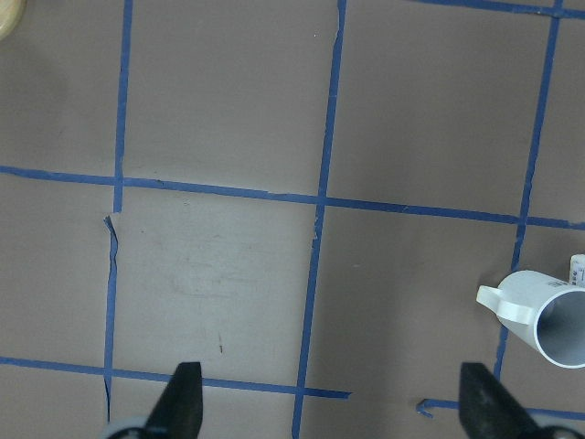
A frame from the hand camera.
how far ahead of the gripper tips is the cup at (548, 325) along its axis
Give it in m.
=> ~0.328 m.
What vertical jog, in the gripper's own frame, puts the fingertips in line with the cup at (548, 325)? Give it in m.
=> Down: 0.101 m.
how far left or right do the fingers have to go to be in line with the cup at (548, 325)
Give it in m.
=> Right: 0.287 m.
